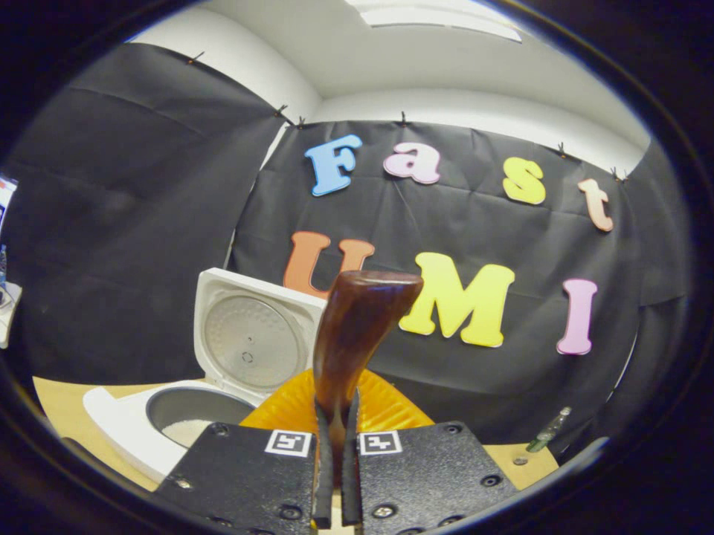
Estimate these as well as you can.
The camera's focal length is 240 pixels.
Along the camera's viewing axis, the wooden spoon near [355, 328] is 3.0 inches out.
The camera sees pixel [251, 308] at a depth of 13.3 inches.
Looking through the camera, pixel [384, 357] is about 28.5 inches away.
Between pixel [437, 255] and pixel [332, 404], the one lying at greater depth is pixel [437, 255].
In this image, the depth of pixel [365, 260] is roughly 33.1 inches.
